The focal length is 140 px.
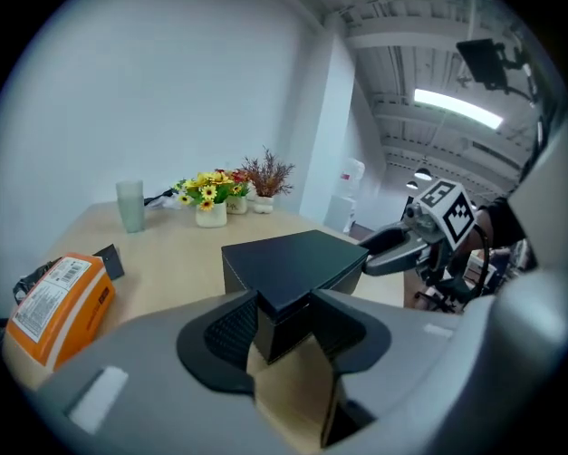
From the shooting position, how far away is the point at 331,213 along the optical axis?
168.6 centimetres

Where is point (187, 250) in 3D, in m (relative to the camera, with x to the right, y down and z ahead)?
(-0.230, 0.056, 0.287)

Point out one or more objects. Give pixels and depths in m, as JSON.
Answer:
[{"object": "box", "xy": [298, 260], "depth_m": 0.135}]

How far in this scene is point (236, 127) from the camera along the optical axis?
74.5 centimetres

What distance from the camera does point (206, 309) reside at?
2.44 inches

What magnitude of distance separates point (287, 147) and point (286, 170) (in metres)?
0.68

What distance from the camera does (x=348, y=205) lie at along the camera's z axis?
154.8 centimetres

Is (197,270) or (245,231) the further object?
(245,231)

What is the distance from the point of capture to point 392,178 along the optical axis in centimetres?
404.1

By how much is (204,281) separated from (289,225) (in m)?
0.41

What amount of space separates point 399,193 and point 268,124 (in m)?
5.26

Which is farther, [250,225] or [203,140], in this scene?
[203,140]

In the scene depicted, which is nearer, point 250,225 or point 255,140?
point 250,225

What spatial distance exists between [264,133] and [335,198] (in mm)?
1113

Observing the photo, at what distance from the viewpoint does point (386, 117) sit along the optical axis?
2.03m

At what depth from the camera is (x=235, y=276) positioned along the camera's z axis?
115mm

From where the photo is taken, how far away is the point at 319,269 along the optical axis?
0.416 ft

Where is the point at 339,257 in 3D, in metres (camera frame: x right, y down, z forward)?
(0.062, 0.034, 0.146)
